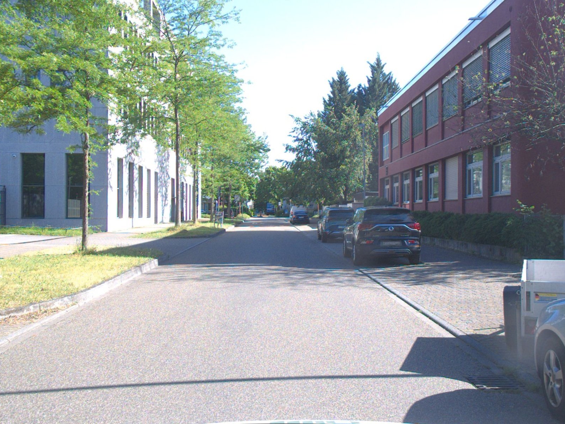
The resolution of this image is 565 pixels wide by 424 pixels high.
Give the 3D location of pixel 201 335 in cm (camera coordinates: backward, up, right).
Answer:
(-709, -146, -101)

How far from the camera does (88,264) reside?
1409 centimetres

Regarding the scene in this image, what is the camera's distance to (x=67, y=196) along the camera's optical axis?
35.0m

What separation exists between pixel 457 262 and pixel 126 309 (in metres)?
10.2

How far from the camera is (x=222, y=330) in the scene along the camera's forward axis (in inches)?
288

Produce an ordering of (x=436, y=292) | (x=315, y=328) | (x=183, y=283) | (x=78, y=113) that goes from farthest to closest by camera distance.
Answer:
(x=78, y=113) > (x=183, y=283) > (x=436, y=292) > (x=315, y=328)

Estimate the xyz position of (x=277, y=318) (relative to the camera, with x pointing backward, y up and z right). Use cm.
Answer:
(-803, -143, -7)

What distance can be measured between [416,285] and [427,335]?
4.67m

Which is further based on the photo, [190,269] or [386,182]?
[386,182]

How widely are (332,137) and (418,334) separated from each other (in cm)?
4901

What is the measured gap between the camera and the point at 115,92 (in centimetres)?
1767

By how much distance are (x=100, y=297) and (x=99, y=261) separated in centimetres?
438

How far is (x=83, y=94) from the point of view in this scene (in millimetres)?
17376

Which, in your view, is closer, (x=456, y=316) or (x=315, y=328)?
(x=315, y=328)

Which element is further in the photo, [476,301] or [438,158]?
[438,158]

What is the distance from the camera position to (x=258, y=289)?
10.9 metres

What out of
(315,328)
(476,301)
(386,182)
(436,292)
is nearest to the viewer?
(315,328)

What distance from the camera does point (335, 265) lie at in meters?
16.1

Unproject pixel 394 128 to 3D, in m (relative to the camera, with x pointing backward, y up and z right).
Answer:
(-38.94, 5.47, 7.69)

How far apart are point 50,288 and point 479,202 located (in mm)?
18123

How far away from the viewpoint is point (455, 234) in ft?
68.7

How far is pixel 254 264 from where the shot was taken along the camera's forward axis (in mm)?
16012

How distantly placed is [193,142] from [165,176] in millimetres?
18298
